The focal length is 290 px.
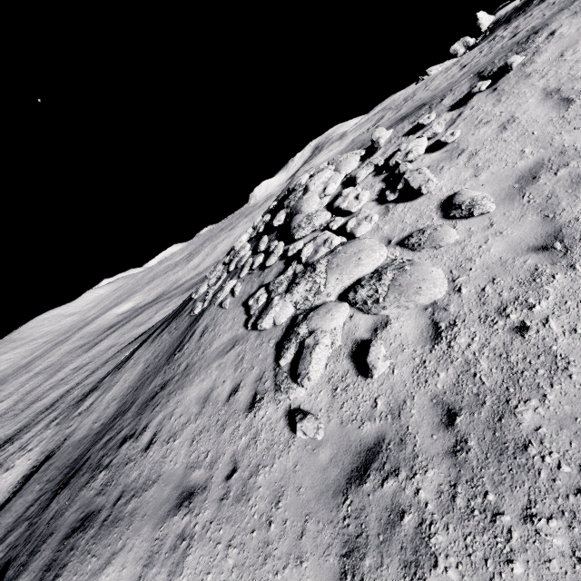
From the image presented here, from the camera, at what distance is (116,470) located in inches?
338

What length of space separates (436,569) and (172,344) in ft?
46.1

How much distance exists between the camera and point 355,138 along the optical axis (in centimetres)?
2430

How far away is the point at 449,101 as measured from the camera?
974 cm

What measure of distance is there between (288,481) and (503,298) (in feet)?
14.6

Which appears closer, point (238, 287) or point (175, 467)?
point (175, 467)

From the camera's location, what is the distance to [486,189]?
606 centimetres

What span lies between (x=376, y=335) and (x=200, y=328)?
8.79 m

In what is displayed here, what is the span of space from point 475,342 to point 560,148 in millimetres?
4376

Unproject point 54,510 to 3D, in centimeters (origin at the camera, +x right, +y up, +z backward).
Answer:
(-775, -725, -956)

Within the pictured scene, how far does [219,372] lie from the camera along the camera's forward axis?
859cm

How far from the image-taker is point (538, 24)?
1559cm

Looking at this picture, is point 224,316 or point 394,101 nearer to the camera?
point 224,316

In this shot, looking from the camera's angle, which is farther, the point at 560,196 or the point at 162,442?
the point at 162,442

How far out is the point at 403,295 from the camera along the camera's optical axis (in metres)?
5.42

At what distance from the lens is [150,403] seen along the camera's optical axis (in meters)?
10.7

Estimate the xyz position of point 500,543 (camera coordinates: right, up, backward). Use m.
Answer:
(2.00, -2.41, -2.76)

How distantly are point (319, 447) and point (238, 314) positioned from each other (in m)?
6.40

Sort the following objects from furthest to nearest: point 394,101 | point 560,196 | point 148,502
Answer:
point 394,101, point 148,502, point 560,196

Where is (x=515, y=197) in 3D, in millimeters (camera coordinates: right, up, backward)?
(4227, 1750, -5465)

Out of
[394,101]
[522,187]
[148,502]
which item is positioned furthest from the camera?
[394,101]

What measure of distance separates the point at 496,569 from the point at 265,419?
4124mm

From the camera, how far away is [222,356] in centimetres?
912
